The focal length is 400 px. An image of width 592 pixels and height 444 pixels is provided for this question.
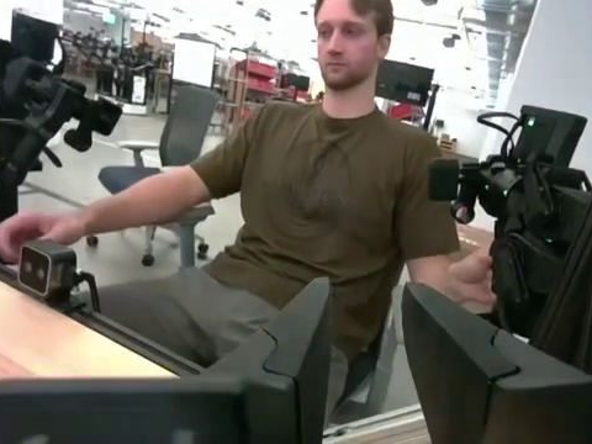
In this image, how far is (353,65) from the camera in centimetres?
64.6

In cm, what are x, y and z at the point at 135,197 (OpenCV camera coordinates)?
(-26.6, -4.0, 69.0)

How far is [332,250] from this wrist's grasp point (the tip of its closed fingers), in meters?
0.555

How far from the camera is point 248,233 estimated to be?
740 millimetres

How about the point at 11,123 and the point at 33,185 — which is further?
the point at 33,185

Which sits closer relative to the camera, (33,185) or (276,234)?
(276,234)

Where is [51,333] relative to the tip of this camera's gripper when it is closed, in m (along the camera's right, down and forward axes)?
(-0.241, 0.081, 0.271)

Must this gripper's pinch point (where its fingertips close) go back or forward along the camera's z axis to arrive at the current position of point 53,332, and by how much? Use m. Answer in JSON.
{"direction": "forward", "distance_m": 0.273}

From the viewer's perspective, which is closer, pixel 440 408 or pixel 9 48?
pixel 440 408

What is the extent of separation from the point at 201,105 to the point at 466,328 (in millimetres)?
2534

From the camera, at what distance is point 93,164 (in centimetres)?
366.1

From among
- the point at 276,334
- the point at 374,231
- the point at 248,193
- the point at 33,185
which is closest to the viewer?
the point at 276,334

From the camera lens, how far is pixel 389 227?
25.58 inches

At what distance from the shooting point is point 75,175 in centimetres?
345.4

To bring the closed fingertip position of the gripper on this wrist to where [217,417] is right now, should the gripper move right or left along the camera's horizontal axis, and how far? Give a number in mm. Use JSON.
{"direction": "left", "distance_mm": 27}

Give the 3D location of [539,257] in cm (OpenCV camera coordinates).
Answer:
(25.2, 3.6, 39.0)

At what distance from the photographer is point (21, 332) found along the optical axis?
0.373m

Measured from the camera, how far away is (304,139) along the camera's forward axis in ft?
2.248

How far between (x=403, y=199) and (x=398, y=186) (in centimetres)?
2.1

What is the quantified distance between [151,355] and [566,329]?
0.344 m

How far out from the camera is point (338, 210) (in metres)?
0.650

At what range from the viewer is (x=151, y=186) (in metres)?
0.711

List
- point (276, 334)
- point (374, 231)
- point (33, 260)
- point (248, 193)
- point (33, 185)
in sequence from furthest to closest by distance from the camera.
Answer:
point (33, 185), point (248, 193), point (374, 231), point (33, 260), point (276, 334)

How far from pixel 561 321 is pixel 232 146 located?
64.6 cm

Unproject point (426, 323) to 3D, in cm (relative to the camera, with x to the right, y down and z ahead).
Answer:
(2.8, 2.2, 8.3)

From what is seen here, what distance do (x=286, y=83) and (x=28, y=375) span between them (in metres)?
4.465

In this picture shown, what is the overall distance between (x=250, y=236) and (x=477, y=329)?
0.673 metres
